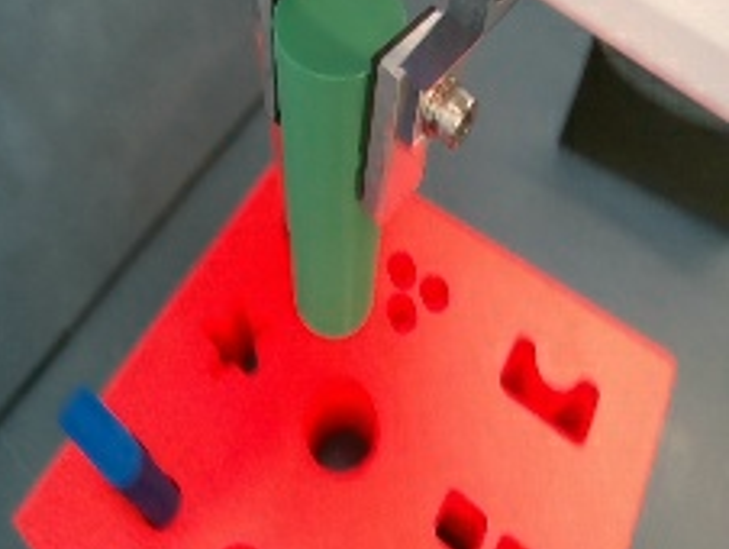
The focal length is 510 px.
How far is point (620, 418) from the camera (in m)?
0.233
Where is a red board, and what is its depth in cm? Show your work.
Position in the image: (511, 427)
Opposite edges: (114, 383), (634, 525)
Size in pixels = √((634 − 114)² + (525 − 383)²) = 539 px
Physical size ≈ 24.7 cm
Depth = focal length × physical size / size in pixels = 510 × 24.7 / 539 = 23.4 cm
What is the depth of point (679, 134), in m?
0.313
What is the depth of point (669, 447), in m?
0.273
